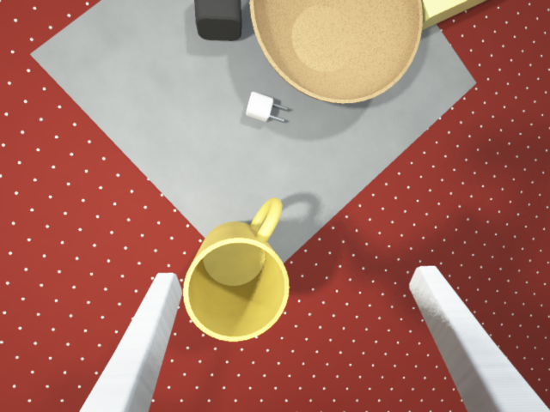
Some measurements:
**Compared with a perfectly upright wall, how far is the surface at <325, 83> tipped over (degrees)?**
52

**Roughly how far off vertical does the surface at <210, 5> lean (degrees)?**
90

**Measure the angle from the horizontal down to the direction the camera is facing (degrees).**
80

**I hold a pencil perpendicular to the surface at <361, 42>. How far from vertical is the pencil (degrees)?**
34

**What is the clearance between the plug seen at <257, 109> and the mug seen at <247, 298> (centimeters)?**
9

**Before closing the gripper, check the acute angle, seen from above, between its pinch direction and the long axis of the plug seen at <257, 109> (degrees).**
17

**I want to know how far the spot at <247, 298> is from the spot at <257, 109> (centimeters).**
19

